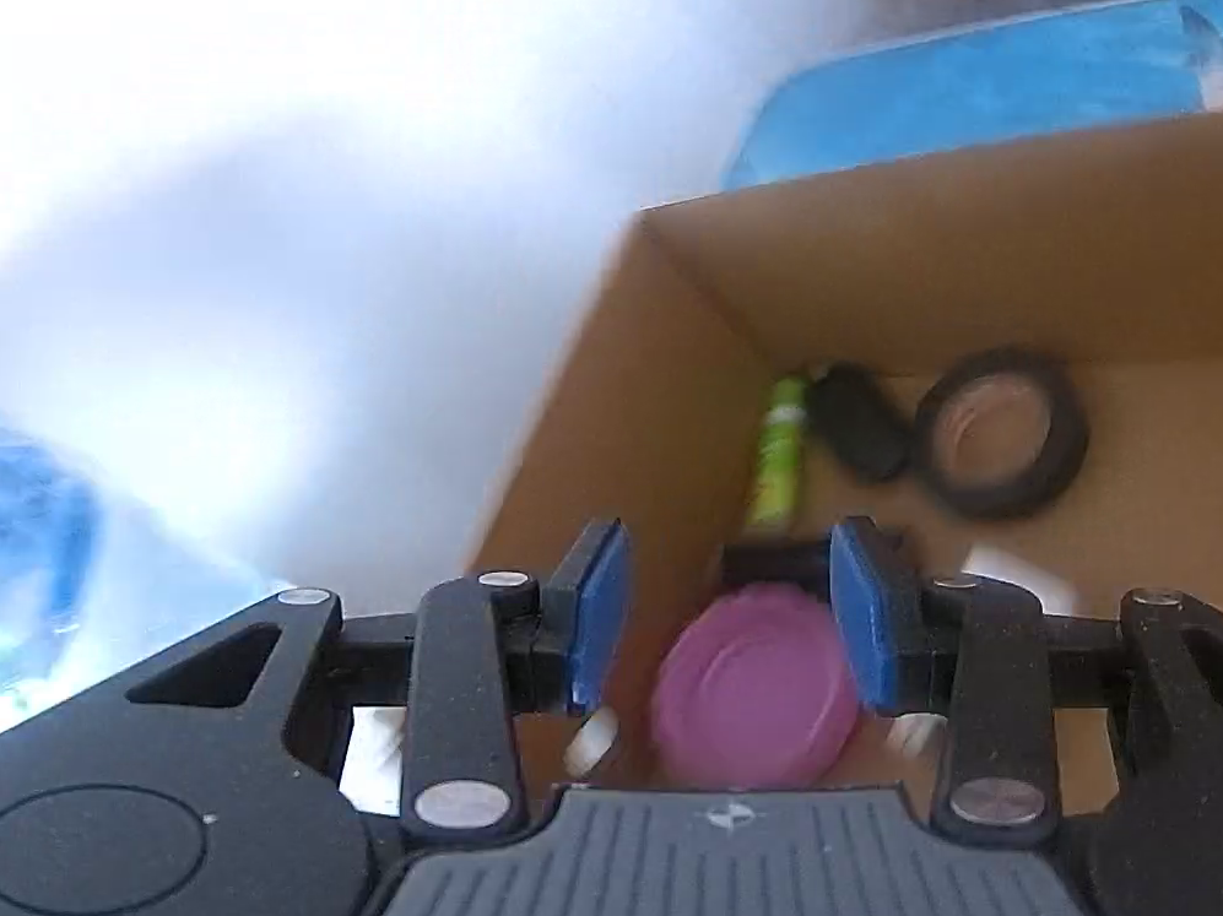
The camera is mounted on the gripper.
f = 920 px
**Find the pink lid in the image. Is the black tape roll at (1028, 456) to the right or left of it?**
right

**Is the gripper opening of 20 cm wide enough to fit around the black tape roll?**
yes

**Vertically in the frame, which direction is the pink lid from the black tape roll: down or up?**
down

